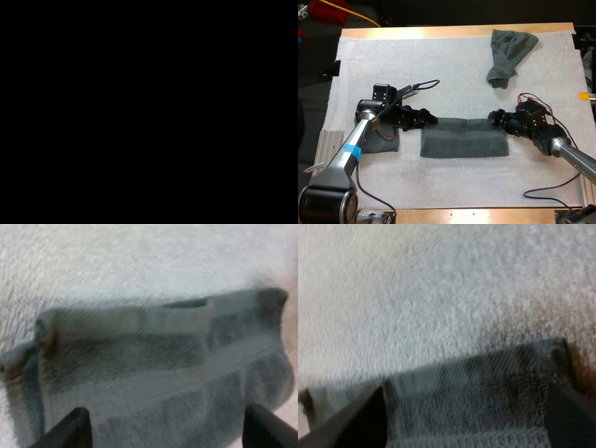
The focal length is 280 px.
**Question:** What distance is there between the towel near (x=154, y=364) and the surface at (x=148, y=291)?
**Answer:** 7.2 centimeters.

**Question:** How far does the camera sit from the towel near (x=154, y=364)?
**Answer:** 13.7 centimeters.

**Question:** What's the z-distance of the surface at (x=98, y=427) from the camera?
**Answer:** 11.9 centimeters.

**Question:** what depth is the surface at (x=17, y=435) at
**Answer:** 14.8 centimeters.

